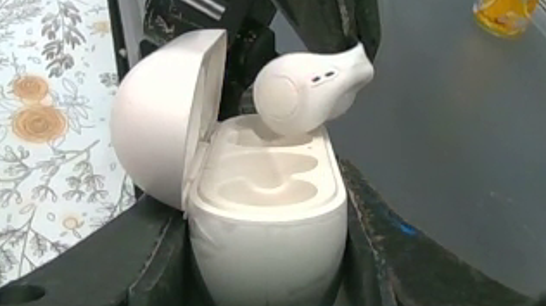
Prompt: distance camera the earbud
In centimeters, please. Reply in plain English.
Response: The distance between the lens and the earbud is 12.7 centimetres.

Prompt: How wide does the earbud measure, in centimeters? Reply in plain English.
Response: The width of the earbud is 1.4 centimetres.

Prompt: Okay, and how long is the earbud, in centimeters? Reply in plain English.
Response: The span of the earbud along its longest direction is 2.3 centimetres.

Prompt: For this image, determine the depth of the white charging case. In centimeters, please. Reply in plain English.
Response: From where the picture was taken, the white charging case is about 9.9 centimetres away.

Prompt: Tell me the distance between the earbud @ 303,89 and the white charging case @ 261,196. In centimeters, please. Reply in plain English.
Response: The distance from the earbud @ 303,89 to the white charging case @ 261,196 is 3.3 centimetres.

